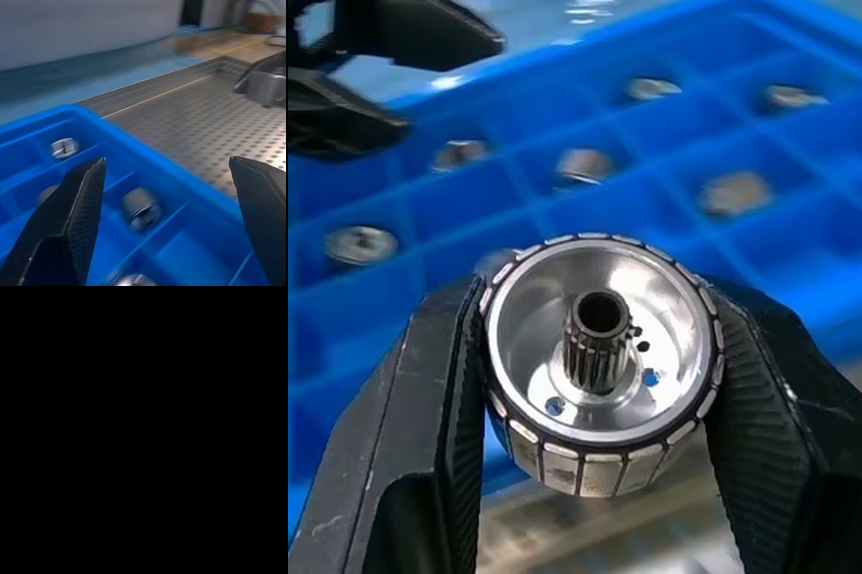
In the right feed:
**will need to grip the metal roller at x=603, y=359, how wide is it
A: 5.8 centimeters
B: 3.2 centimeters**
B

